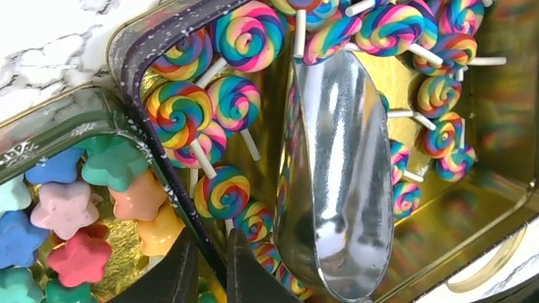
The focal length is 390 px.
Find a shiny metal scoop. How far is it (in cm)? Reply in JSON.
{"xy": [333, 234], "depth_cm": 15.0}
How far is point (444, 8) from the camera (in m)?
0.171
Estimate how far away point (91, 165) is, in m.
0.128
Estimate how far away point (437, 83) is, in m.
0.194
